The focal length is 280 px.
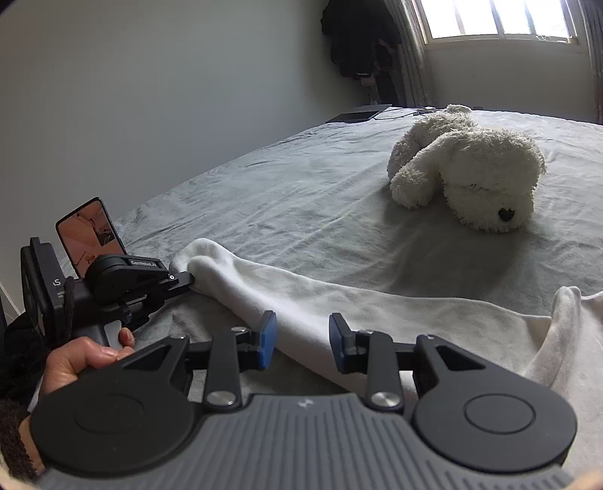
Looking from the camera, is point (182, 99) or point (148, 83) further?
point (182, 99)

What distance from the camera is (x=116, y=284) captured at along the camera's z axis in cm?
18.9

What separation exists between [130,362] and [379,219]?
32.0 centimetres

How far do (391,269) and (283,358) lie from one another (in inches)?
5.12

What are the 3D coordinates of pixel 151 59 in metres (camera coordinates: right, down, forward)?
(-0.858, -1.076, 1.134)

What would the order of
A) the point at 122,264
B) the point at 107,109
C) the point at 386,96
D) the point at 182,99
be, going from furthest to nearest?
1. the point at 386,96
2. the point at 182,99
3. the point at 107,109
4. the point at 122,264

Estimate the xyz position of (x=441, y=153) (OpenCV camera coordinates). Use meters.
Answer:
(0.151, -0.106, 0.268)

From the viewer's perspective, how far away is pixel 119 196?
4.091ft

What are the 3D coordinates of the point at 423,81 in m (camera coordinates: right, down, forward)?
(0.970, -1.359, 1.809)

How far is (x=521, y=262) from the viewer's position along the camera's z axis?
0.207m

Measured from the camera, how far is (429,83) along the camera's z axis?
1.823 metres

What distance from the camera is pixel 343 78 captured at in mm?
2073

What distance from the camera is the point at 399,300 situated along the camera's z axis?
0.219 meters

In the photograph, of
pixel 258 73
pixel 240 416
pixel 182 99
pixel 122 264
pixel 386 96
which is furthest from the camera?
pixel 386 96

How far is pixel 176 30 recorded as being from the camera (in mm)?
1153

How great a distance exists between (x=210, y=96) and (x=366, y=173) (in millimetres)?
1393

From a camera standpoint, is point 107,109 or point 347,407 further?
point 107,109

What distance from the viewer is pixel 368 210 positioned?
367 mm

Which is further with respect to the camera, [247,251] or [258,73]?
[258,73]

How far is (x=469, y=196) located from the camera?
0.869ft

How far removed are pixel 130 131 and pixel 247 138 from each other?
74.5cm

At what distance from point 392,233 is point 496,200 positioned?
4.98 inches

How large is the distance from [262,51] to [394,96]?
1.193 m
